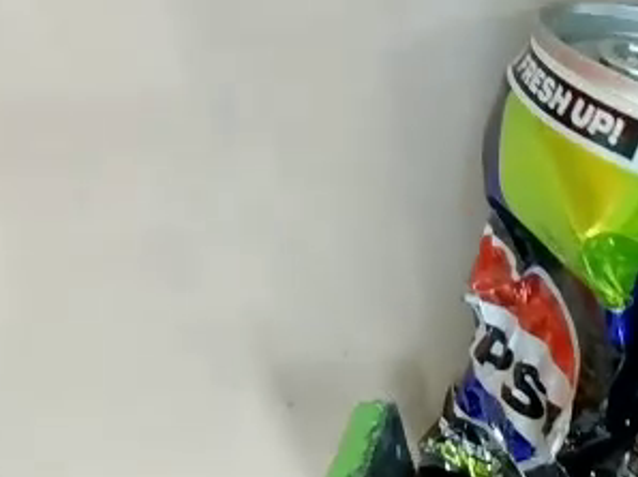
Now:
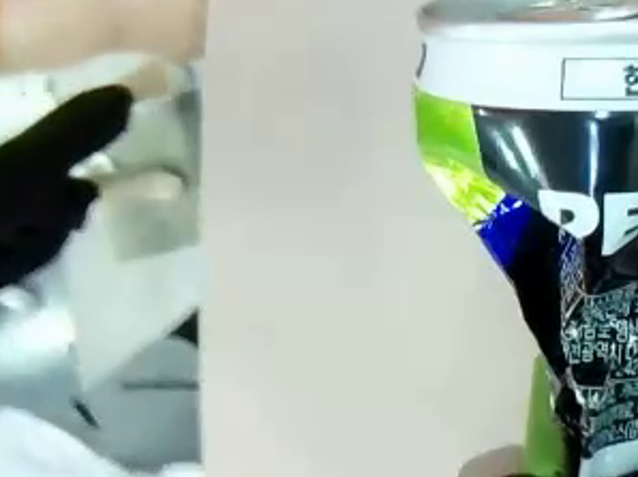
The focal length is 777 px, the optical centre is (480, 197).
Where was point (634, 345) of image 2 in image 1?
moved
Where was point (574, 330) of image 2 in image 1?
moved
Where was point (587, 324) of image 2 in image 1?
moved
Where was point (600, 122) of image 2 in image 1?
moved
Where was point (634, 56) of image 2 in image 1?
moved
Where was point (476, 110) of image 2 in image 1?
moved
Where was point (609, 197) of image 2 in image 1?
moved
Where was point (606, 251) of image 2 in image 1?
moved
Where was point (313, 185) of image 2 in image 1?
out of view
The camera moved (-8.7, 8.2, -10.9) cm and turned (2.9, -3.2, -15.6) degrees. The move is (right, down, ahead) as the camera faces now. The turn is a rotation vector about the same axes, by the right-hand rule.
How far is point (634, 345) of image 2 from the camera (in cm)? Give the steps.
In image 1: it moved, so can't triangulate
Depth by eye ≈ 9.8 cm
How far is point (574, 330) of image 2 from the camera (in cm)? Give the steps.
In image 1: it moved, so can't triangulate
Depth by eye ≈ 9.5 cm
